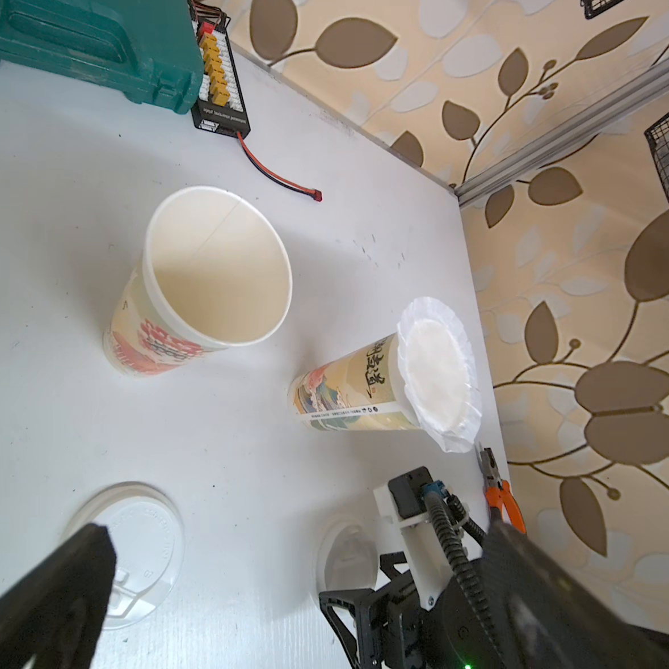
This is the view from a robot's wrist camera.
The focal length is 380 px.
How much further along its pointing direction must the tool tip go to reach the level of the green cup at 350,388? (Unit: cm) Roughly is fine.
approx. 21 cm
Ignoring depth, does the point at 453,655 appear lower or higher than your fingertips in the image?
lower
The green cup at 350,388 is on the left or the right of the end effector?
right
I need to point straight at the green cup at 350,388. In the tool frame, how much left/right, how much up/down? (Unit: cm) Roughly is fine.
right by 5 cm; down by 10 cm
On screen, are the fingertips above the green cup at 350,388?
no
